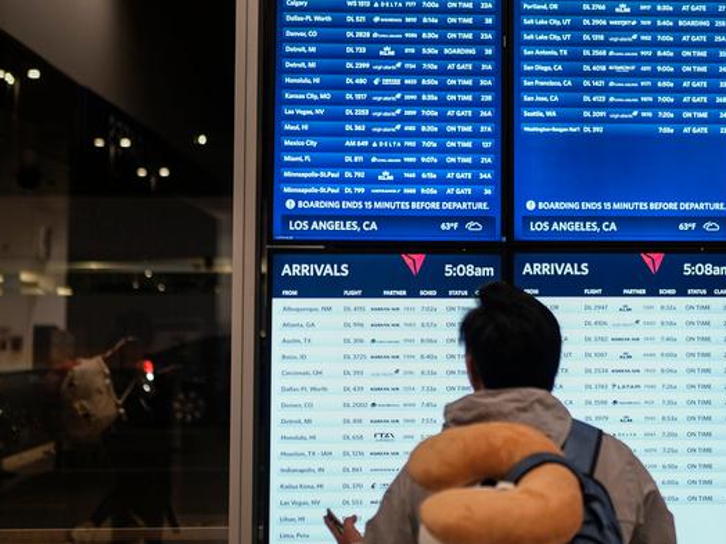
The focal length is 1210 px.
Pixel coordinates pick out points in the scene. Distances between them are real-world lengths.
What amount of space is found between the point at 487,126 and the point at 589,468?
7.11 ft

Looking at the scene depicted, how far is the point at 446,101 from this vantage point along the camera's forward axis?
456 centimetres

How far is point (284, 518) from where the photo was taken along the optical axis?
178 inches

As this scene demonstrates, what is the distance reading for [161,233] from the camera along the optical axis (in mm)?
7438

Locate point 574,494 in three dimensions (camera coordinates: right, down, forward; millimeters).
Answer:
(420, 443, 2400)

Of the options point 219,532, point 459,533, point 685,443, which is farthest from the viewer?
point 219,532

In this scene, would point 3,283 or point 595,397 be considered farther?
point 3,283

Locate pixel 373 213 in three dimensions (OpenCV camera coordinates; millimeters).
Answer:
(40, -219, 4562)

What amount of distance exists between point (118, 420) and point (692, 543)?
12.9 ft

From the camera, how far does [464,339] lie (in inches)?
108

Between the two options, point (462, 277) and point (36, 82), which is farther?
point (36, 82)

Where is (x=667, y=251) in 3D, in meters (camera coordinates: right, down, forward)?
(1.15, -0.08, 4.49)

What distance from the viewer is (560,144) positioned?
4524 millimetres

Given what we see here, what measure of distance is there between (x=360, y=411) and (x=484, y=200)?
36.0 inches

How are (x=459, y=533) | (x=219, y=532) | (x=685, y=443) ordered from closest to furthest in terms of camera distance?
(x=459, y=533)
(x=685, y=443)
(x=219, y=532)

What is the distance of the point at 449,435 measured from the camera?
2523mm

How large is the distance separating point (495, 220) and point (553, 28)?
77cm

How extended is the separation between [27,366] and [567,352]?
3910 millimetres

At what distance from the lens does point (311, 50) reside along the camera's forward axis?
15.0 feet

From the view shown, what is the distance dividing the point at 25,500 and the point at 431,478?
5413 millimetres

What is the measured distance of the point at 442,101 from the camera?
4.56 m

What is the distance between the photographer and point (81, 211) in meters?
7.65

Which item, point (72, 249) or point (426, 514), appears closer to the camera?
point (426, 514)
